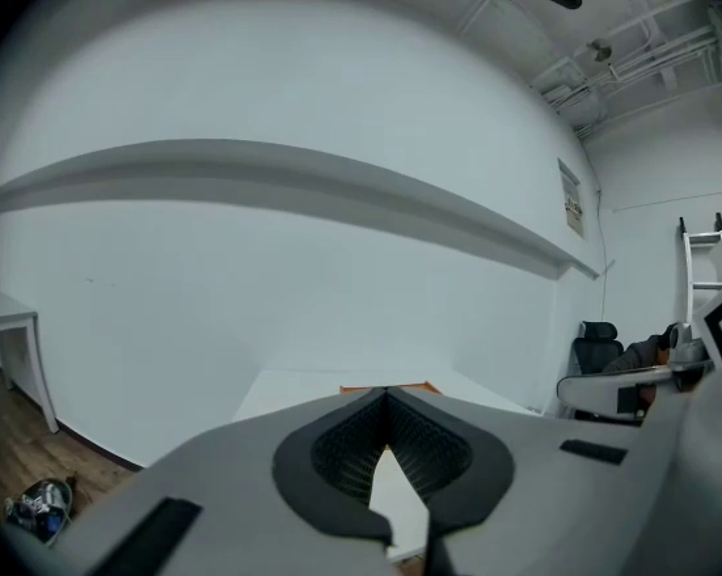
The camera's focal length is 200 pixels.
(1) In this picture, how far from the camera is point column 422, row 262? (in mm) Number only.
Solution: 813
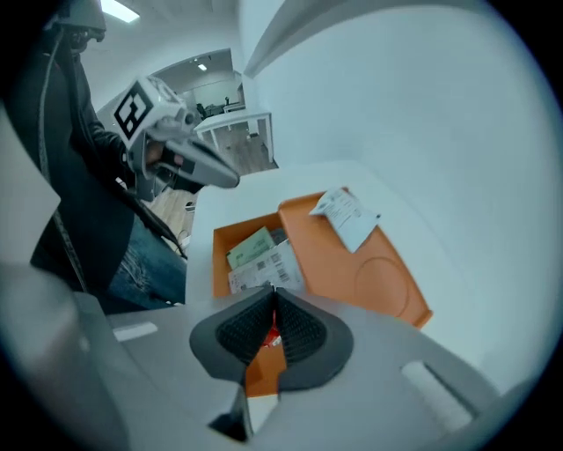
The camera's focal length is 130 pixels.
(2) In this picture, how far from the camera is point column 376, row 270? (in mm) Number only.
Solution: 142
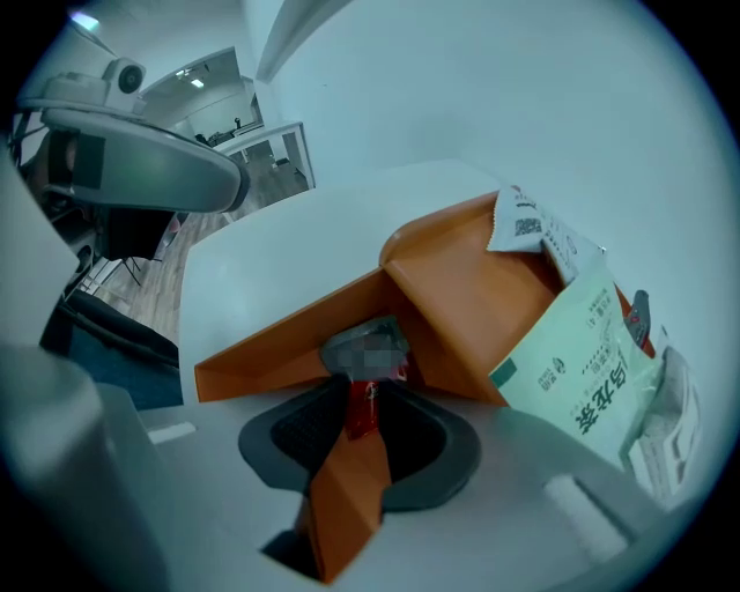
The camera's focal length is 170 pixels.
(3) In this picture, how far from the camera is the small red packet at column 363, row 405? (in mm) Number only.
Solution: 103
